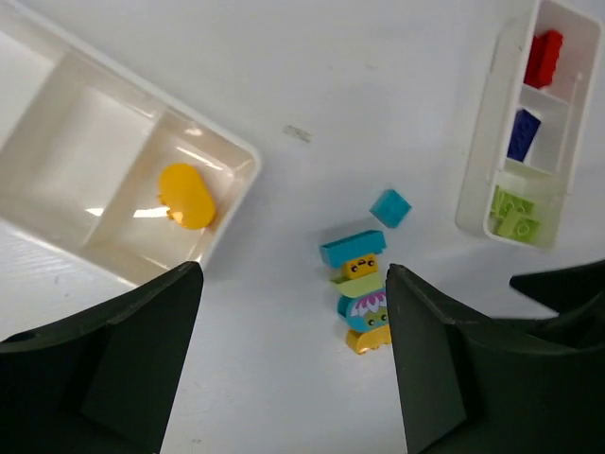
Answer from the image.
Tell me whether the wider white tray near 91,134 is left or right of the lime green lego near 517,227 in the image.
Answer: left
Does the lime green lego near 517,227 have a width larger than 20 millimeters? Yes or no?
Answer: yes
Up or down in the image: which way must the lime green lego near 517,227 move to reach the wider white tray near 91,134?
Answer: up
